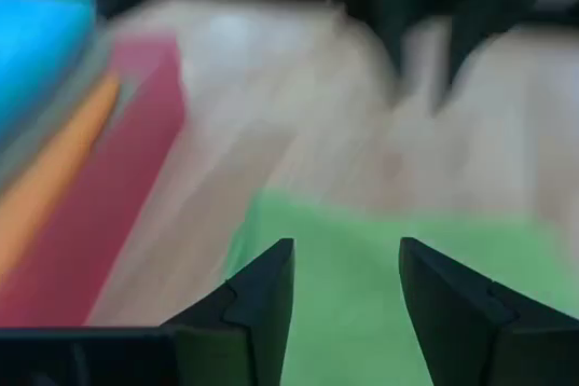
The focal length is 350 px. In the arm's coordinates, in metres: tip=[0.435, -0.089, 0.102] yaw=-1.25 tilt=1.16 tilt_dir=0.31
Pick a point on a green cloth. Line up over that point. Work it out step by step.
Green cloth: pixel (353, 346)
Spot straight below the gripper: (330, 374)
Error right in the image ≈ 0.013 m
Error up in the image ≈ 0.014 m
Image right, in the arm's axes = (cos(yaw), sin(yaw)) = (cos(-1.25), sin(-1.25)) = (0.315, -0.949)
Image up, in the arm's axes = (-sin(yaw), cos(yaw)) = (0.949, 0.315)
Move = error right · image right + error up · image up = 0.013 · (0.315, -0.949) + 0.014 · (0.949, 0.315) = (0.017, -0.008) m
Target = tip + move = (0.435, -0.089) + (0.017, -0.008) = (0.452, -0.097) m
Length of the move = √(0.017² + (-0.008)²) = 0.019 m
Lined up before the move (within 0.02 m)? 0.019 < 0.02, so yes
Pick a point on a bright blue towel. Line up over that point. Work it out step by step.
Bright blue towel: pixel (29, 33)
Spot straight below the gripper: (330, 374)
Error right in the image ≈ -0.192 m
Error up in the image ≈ 0.162 m
Image right, in the arm's axes = (cos(yaw), sin(yaw)) = (cos(-1.25), sin(-1.25)) = (0.315, -0.949)
Image up, in the arm's axes = (-sin(yaw), cos(yaw)) = (0.949, 0.315)
Move = error right · image right + error up · image up = -0.192 · (0.315, -0.949) + 0.162 · (0.949, 0.315) = (0.093, 0.233) m
Target = tip + move = (0.435, -0.089) + (0.093, 0.233) = (0.528, 0.144) m
Length of the move = √(0.093² + 0.233²) = 0.251 m
Lined up before the move (within 0.02 m)? 0.251 ≥ 0.02, so no
